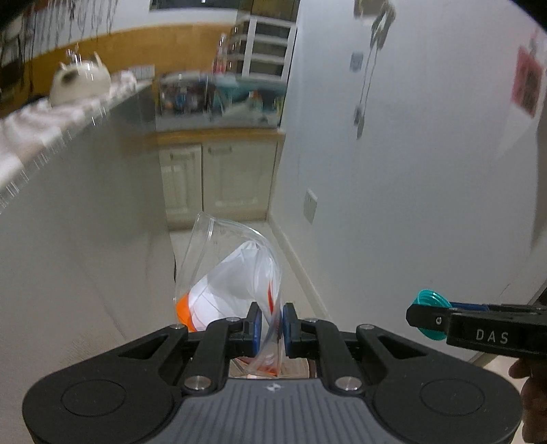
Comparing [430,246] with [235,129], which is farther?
[235,129]

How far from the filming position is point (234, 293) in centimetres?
14.1

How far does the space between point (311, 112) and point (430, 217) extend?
1.952 ft

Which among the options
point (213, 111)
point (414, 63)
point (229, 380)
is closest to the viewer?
point (229, 380)

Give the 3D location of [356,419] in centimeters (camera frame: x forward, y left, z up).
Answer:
(4.6, -1.8, -3.8)

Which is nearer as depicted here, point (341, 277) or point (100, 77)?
point (100, 77)

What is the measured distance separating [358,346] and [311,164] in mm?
870

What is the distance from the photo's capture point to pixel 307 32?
70.6 cm

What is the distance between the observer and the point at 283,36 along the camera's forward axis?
0.778 meters

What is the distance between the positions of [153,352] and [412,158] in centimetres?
56.0

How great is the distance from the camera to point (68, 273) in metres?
0.171

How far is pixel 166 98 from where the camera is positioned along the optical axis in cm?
96.4

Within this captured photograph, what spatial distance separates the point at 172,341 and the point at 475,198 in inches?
18.79

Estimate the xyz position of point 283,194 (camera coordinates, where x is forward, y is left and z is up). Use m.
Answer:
(1.149, -0.047, 0.253)

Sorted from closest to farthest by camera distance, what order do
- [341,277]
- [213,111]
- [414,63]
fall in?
[414,63] → [341,277] → [213,111]

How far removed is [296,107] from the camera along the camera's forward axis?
2.981 ft

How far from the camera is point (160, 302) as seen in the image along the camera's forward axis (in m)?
0.631

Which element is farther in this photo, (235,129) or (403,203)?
(235,129)

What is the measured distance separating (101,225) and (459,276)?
58.5cm

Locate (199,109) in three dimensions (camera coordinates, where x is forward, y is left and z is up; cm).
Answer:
(105.5, 35.3, 67.4)

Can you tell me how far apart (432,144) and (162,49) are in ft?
4.777

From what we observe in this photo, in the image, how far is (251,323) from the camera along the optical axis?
0.107m

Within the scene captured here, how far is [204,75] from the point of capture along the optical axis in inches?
38.29
